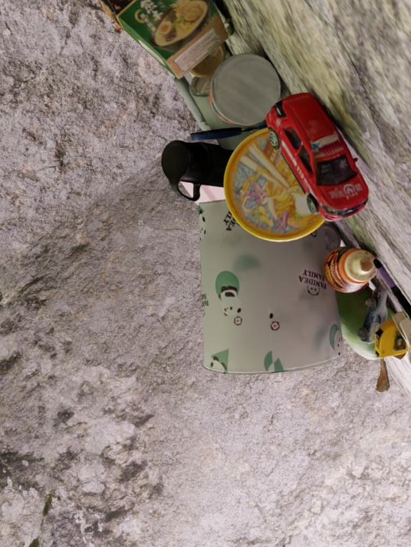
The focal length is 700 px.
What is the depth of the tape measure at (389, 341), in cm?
101.7
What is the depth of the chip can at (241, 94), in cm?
80.7
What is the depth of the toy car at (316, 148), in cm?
59.8
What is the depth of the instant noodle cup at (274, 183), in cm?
76.6
